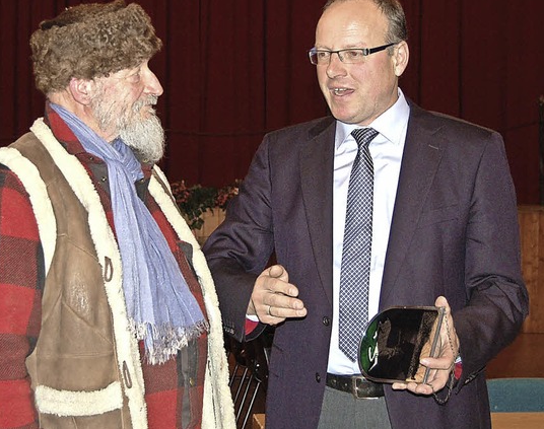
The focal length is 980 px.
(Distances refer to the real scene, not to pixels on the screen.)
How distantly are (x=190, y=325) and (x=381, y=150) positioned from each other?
24.5 inches

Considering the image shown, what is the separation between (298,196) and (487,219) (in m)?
0.46

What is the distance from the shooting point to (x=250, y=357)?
4639 mm

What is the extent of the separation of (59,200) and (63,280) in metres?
0.17

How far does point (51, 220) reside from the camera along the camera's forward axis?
1914 mm

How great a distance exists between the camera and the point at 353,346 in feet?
7.27

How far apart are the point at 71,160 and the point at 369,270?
71 centimetres

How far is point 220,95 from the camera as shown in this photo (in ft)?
39.2

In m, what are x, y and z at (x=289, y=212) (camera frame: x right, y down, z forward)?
(0.04, 0.00, 2.38)

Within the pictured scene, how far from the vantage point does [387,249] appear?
2218 mm

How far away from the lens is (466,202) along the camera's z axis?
2.23m

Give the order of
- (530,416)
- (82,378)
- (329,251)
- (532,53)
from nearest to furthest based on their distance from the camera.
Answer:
(82,378)
(329,251)
(530,416)
(532,53)

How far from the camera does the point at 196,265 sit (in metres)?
2.33

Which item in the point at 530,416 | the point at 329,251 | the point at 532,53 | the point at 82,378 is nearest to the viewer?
the point at 82,378

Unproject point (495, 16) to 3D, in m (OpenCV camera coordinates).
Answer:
(2.67, -2.36, 11.73)

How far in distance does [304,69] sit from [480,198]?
9.94 meters

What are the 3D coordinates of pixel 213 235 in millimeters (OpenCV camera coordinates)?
(-151, 55, 2529)

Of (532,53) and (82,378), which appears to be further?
(532,53)

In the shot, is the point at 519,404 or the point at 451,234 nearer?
the point at 451,234

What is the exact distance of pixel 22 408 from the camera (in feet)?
6.05

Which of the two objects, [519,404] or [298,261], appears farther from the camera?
[519,404]

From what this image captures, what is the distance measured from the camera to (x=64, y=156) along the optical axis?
6.69 feet

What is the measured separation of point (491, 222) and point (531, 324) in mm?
6384
